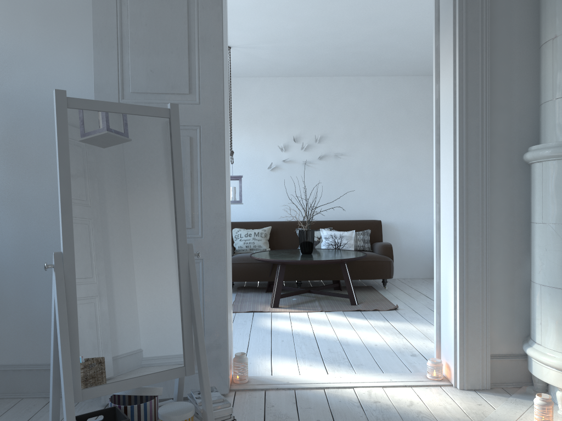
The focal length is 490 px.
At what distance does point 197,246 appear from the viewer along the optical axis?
2.63 m

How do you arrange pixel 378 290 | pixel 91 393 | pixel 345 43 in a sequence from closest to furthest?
pixel 91 393, pixel 345 43, pixel 378 290

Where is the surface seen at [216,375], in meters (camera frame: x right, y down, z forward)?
(-0.35, 0.85, 2.66)

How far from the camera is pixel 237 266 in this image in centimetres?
576

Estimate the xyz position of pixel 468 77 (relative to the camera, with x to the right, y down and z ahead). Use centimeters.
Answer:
(104, -79, 269)

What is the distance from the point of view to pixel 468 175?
8.88 feet

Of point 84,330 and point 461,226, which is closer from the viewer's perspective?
point 84,330

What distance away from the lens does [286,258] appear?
504 centimetres

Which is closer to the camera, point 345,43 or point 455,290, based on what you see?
point 455,290

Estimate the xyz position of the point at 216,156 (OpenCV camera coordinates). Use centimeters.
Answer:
(-35, -34, 263)

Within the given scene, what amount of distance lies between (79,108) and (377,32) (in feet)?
12.8

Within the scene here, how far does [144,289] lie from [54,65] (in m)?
1.54

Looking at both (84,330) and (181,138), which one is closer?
(84,330)

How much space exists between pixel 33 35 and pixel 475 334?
297 cm

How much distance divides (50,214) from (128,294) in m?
1.13

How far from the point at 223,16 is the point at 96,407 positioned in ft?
7.35

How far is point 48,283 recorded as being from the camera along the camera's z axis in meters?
2.73

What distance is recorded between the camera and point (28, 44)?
2688mm

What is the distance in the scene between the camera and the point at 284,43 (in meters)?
5.30

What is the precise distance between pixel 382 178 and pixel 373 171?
157 mm

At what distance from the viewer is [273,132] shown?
263 inches

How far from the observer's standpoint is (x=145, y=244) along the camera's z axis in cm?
195

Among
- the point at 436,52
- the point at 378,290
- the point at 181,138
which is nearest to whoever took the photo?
the point at 181,138
